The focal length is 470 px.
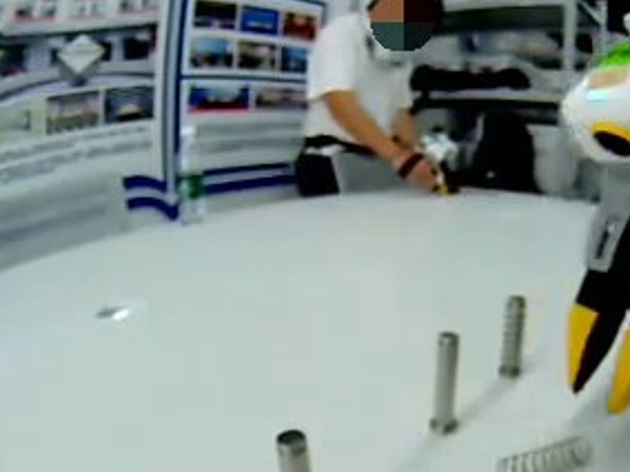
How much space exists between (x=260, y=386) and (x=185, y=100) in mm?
2202

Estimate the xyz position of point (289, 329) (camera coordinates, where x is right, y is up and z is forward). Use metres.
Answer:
(-0.023, -0.081, 0.414)

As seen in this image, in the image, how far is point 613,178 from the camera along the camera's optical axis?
0.23 meters

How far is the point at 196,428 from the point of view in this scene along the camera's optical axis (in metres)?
0.27

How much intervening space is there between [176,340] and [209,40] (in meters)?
2.23

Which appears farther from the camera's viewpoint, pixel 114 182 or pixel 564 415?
pixel 114 182

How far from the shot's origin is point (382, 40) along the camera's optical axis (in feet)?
4.91

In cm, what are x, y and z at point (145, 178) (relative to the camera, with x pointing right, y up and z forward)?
(-83.6, 31.5, 220.6)

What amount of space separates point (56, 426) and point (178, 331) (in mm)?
166

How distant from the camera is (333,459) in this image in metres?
0.23

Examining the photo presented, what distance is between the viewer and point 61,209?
3.205 ft

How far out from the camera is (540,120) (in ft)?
7.48

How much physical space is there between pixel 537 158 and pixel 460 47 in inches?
56.46

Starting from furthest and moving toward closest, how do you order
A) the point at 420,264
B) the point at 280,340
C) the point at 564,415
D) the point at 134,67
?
1. the point at 134,67
2. the point at 420,264
3. the point at 280,340
4. the point at 564,415

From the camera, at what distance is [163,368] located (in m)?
0.35

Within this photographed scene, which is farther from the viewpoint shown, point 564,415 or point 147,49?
point 147,49

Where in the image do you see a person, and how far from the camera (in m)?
(367, 83), 1.581 m

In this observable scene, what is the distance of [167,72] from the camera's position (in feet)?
7.11
